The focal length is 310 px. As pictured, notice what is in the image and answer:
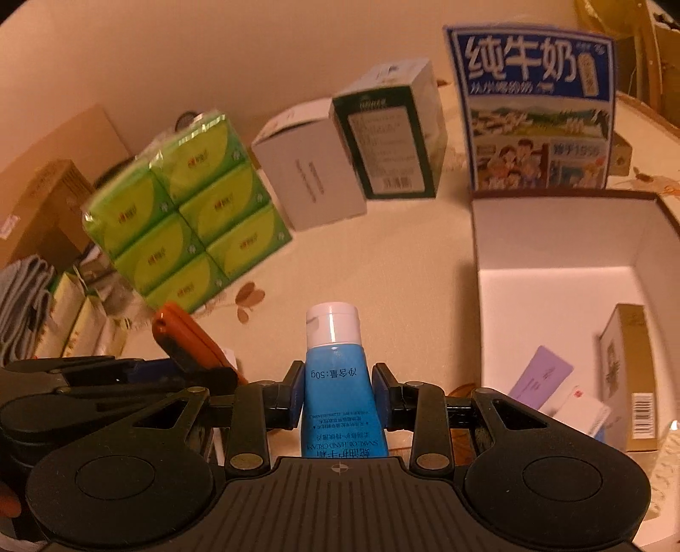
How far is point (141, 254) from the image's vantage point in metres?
0.413

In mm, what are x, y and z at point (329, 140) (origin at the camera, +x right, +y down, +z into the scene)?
(-14, -230, 435)

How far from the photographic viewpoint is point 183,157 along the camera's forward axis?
38.3cm

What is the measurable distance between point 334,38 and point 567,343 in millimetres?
1117

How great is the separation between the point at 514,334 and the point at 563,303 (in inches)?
3.11

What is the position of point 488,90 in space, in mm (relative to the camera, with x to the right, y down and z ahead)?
(183, -251, 299)

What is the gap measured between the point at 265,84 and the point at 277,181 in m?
0.763

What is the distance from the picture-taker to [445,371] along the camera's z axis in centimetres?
30.8

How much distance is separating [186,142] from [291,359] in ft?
1.096

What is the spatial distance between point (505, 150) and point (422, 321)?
25.9 cm

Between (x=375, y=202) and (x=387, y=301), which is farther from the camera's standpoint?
(x=375, y=202)

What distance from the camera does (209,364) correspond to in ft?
0.600

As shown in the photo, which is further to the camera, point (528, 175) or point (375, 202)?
point (375, 202)

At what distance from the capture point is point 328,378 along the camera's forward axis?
0.423 feet

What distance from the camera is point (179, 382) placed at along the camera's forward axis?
14.7 cm

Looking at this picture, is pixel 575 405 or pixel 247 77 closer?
pixel 575 405

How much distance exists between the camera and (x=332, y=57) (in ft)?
2.907

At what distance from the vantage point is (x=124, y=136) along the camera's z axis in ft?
3.460

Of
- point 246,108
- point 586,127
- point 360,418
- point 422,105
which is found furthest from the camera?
point 246,108

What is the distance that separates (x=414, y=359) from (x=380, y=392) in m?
0.226

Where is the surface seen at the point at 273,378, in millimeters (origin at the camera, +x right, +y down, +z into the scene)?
(-78, 102, 370)

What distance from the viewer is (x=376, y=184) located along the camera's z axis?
52.6cm

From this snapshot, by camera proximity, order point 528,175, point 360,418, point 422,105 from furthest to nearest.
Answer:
point 422,105, point 528,175, point 360,418
